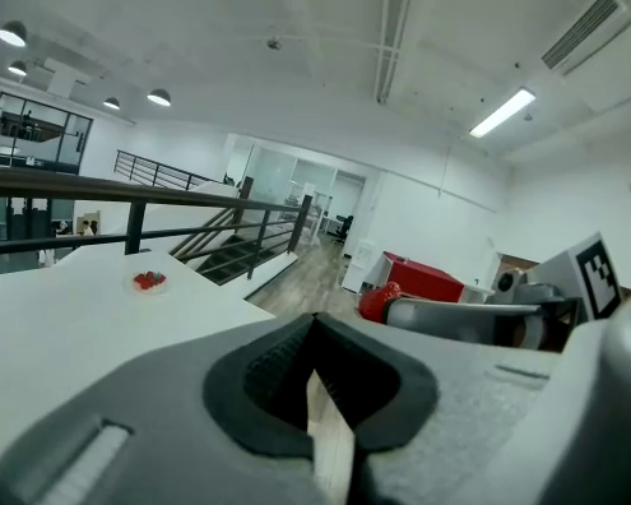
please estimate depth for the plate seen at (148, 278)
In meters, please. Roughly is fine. 0.5m.
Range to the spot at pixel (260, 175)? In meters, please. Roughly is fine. 5.6m.
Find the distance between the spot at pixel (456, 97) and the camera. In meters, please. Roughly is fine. 2.1m.
